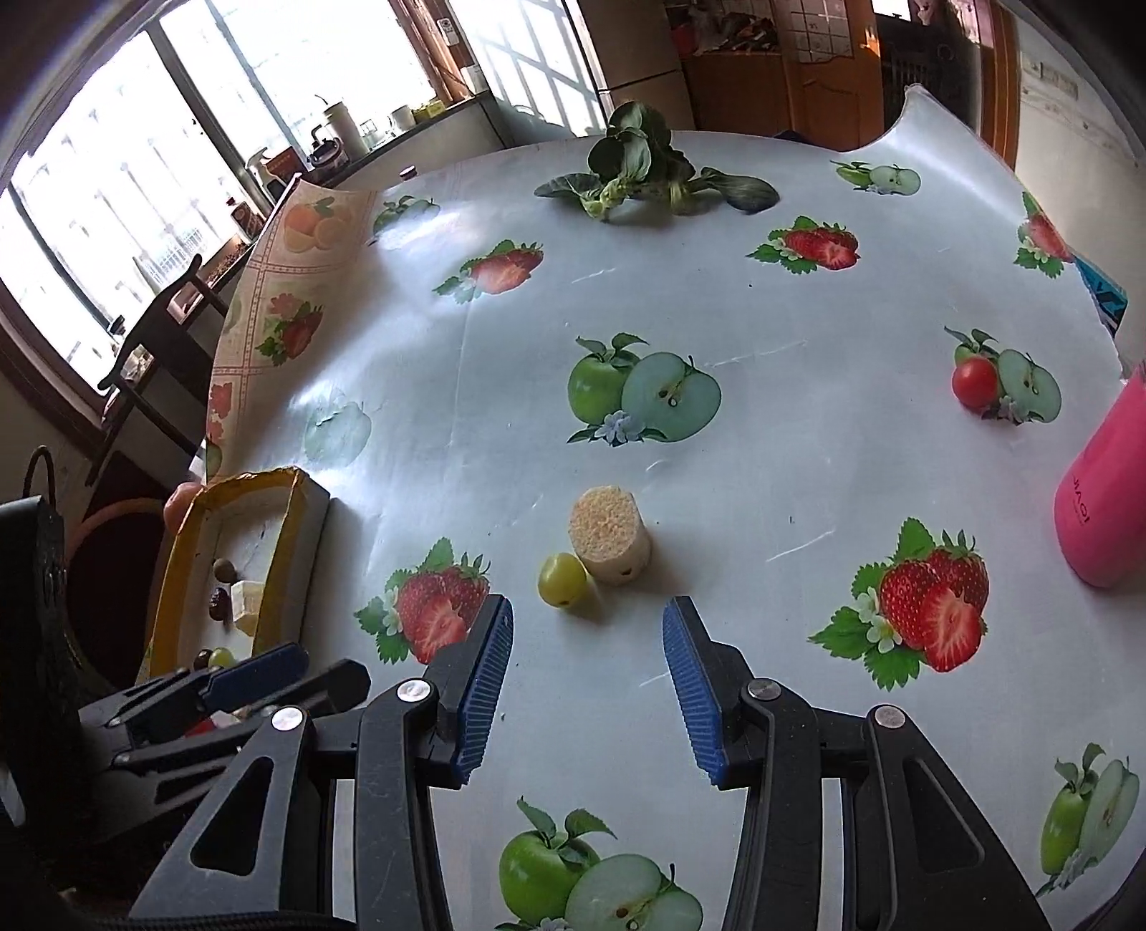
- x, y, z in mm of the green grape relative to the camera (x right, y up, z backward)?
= -10, -39, -199
